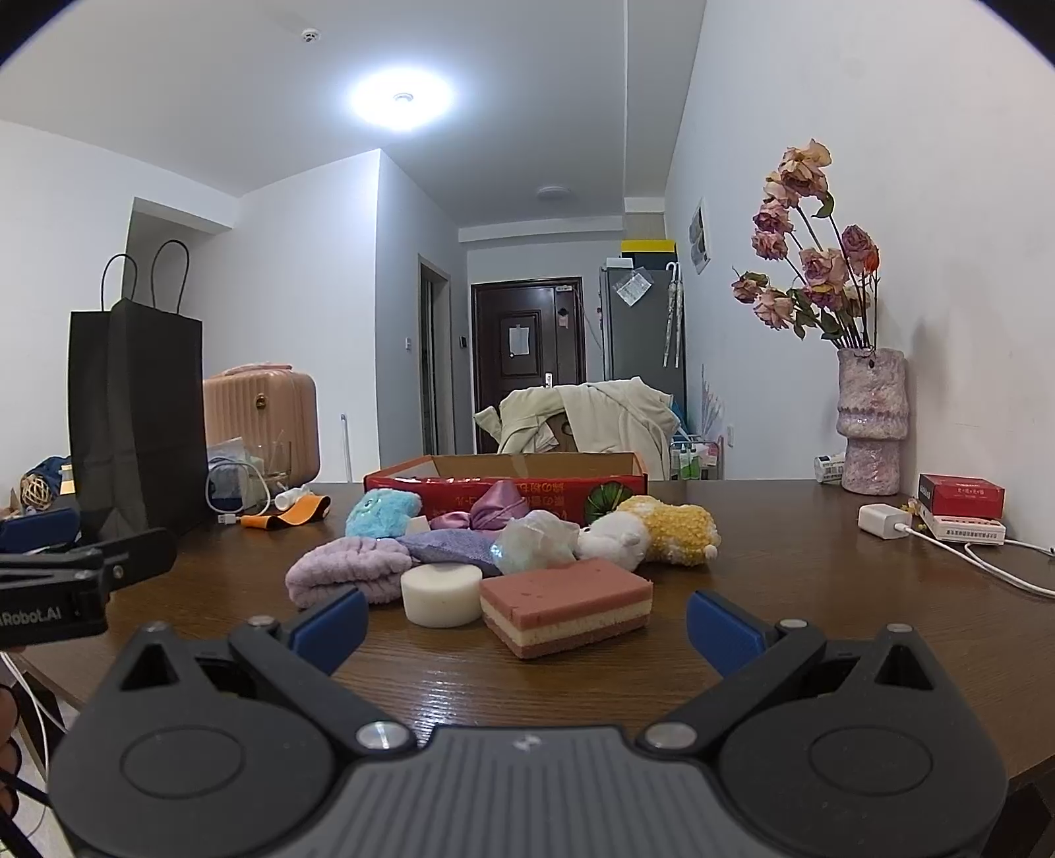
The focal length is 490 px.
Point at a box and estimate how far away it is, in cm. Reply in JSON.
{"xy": [580, 487], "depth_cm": 51.7}
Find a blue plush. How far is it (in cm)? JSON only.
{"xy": [382, 513], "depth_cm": 49.6}
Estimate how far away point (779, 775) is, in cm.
4.3
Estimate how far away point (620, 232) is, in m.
4.459
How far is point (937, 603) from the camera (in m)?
0.284
